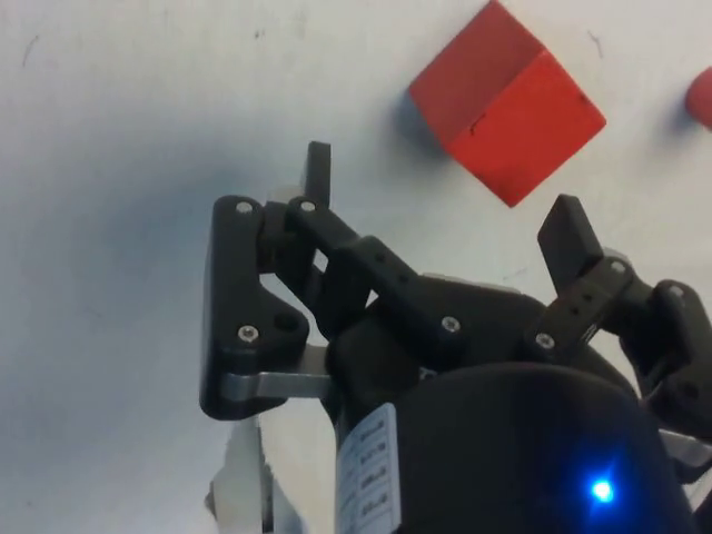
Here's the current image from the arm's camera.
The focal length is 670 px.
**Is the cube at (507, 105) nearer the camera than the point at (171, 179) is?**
yes

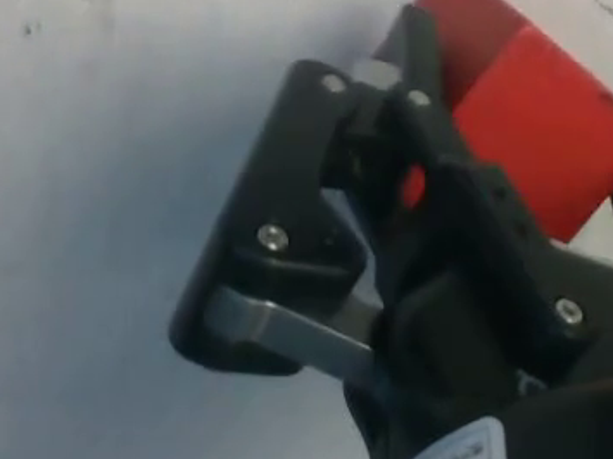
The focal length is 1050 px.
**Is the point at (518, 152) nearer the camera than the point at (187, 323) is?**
no

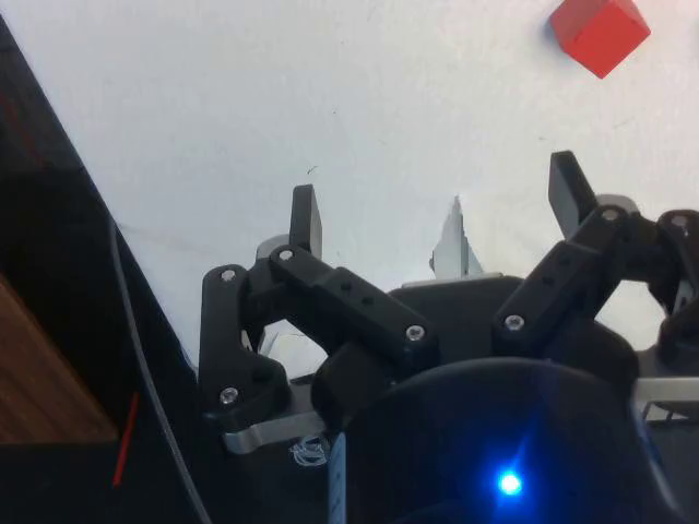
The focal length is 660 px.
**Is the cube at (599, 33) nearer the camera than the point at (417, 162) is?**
yes

